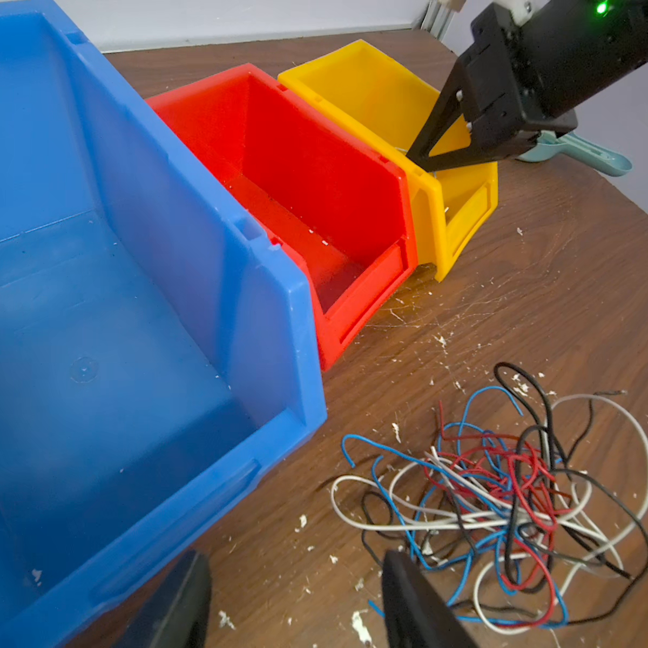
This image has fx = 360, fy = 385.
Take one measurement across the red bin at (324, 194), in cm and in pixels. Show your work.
Physical span: about 18.8 cm
Opposite edges: (231, 69), (383, 301)
Span in pixels = sqrt((383 - 231)^2 + (301 - 69)^2) = 277 px
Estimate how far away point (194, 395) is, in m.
0.224
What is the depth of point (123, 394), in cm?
21.6
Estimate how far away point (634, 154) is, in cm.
47.4
